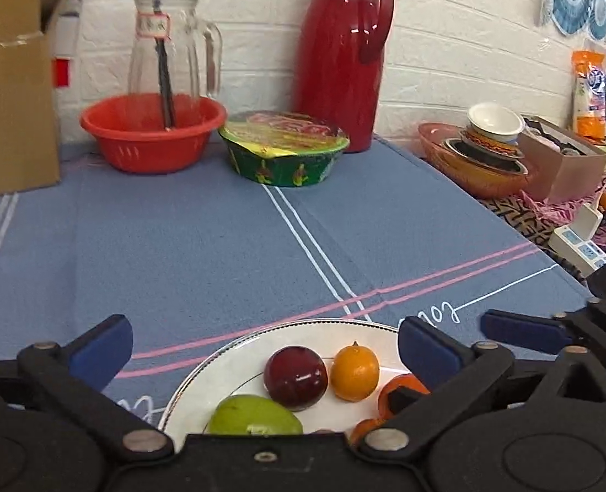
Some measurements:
Pixel (34, 114) lies at roughly 34.3 centimeters from the camera.
From the camera's viewpoint, the closer of pixel (403, 21) and pixel (584, 47) is pixel (403, 21).
The camera is separated from pixel (461, 104) by 80.0 centimeters.
The estimated depth of pixel (430, 177) from the camera is 54.3 centimeters.
Pixel (337, 419) is at a depth of 22.2 centimeters.
Pixel (213, 147) has a depth from the camera of 53.0 centimeters.
Pixel (584, 47) lies at a distance from pixel (430, 177) of about 89.9 centimeters.
